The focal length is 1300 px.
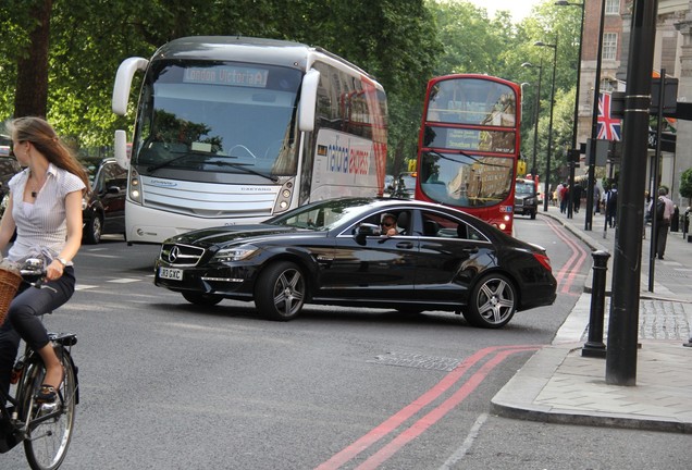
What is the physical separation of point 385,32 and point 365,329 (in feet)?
85.2

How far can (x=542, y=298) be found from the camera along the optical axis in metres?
15.1

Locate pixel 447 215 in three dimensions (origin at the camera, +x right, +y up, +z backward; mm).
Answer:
(1158, 217, -14758)

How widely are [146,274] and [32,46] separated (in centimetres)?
1506

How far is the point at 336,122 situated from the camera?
2241cm

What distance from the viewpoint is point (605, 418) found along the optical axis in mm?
8398

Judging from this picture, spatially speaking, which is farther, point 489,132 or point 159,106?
point 489,132

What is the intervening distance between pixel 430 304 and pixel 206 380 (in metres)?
5.51

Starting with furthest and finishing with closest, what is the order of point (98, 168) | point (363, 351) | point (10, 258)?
point (98, 168), point (363, 351), point (10, 258)

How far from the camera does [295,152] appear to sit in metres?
19.4

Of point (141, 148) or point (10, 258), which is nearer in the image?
point (10, 258)

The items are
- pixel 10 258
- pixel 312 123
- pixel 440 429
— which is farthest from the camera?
pixel 312 123

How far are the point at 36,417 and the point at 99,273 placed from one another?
42.9 feet

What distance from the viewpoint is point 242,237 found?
44.8ft

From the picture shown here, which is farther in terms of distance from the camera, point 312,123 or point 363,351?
point 312,123

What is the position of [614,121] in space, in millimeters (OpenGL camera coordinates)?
(7506, 3182, -36281)

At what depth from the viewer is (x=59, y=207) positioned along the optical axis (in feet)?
19.9

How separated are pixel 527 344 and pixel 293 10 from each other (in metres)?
25.4

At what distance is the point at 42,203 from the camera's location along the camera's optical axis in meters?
6.02

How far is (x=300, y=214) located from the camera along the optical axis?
14703mm

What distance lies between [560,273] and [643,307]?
6.85 m

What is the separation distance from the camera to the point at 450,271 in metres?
14.5

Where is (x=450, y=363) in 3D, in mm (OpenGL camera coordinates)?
(909, -1116, -11219)
